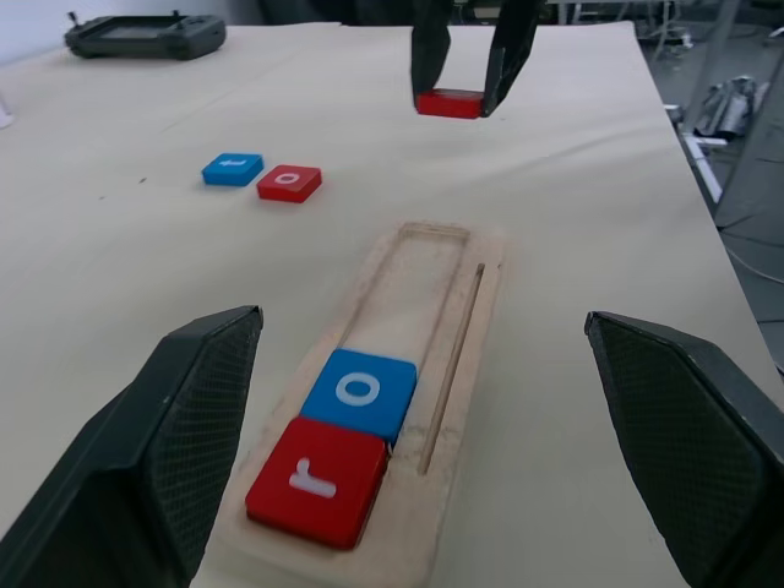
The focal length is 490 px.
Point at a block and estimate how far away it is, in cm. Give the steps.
Location: (314, 489)
Endpoints: (265, 462), (373, 498)
Span in the image = √((373 - 265)² + (498 - 462)²) = 114 px
Real span ≈ 3.0 cm
Distance from the camera = focal length · real span / span in the image = 490 · 3.0 / 114 = 12.9 cm
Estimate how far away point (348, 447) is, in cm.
13.2
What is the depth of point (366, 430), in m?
0.137
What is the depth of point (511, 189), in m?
0.268
